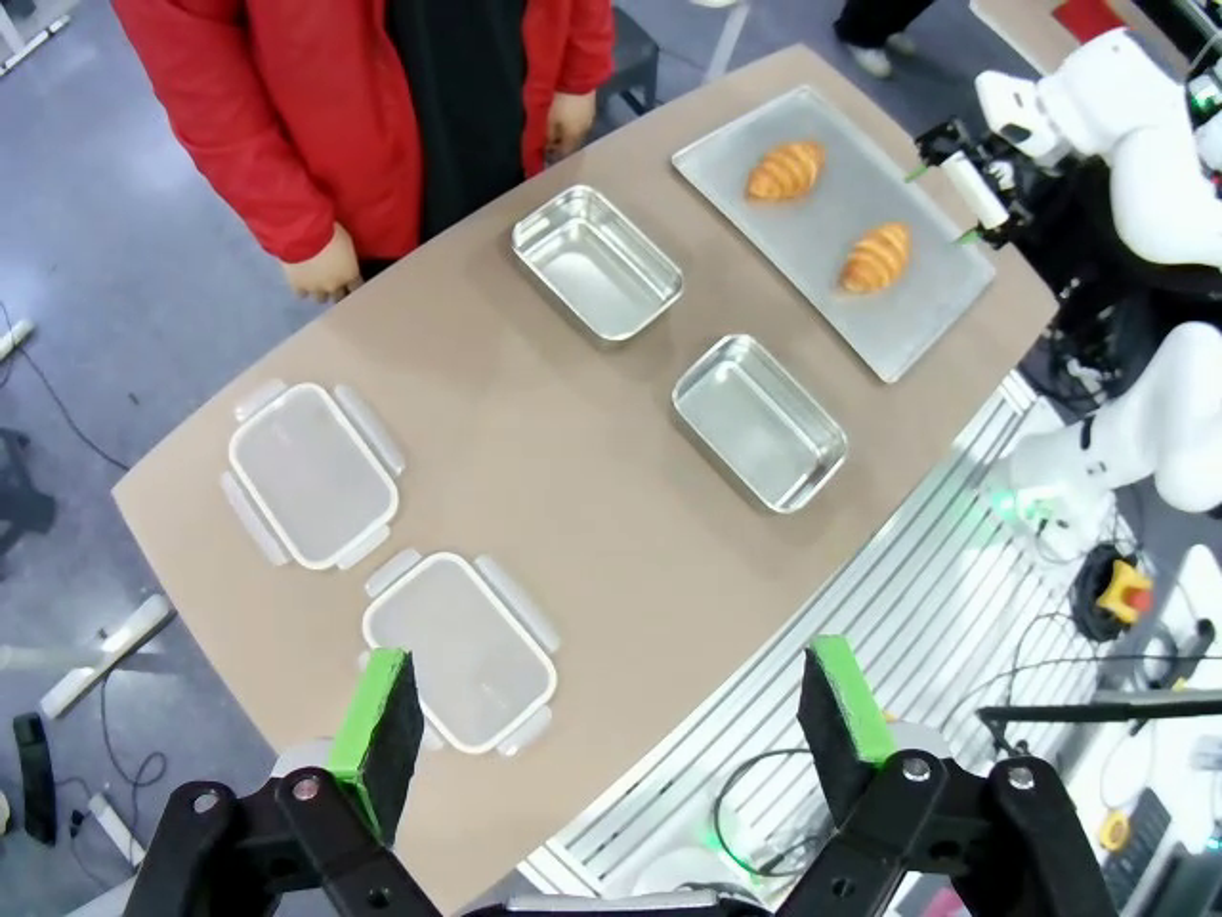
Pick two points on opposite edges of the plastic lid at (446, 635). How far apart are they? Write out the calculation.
Physical size ≈ 18.8 cm
Opposite edges: (401, 579), (518, 726)
Size in pixels = √((518 − 401)² + (726 − 579)²) = 188 px
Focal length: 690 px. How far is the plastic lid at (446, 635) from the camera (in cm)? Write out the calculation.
Distance from the camera = focal length × physical size / size in pixels = 690 × 18.8 / 188 = 69.0 cm
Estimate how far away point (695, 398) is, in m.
0.768
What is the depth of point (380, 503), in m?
0.686
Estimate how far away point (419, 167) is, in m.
0.706
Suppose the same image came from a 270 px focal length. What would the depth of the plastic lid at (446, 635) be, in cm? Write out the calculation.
Distance from the camera = focal length × physical size / size in pixels = 270 × 18.8 / 188 = 27.0 cm
